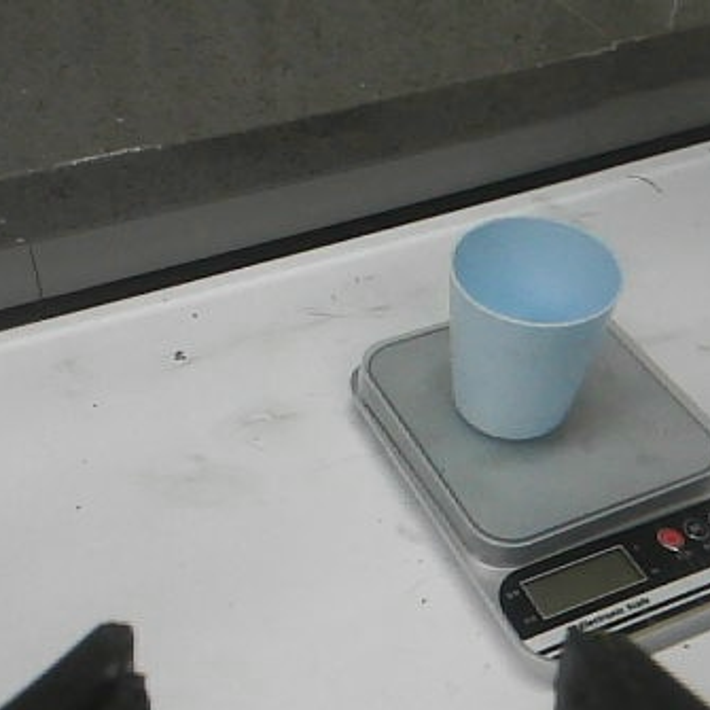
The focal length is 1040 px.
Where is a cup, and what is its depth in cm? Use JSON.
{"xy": [537, 285], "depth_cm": 48.0}
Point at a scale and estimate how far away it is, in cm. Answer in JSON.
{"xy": [611, 524], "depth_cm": 47.4}
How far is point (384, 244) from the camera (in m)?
0.660
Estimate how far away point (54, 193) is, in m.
0.545
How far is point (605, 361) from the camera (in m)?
0.534
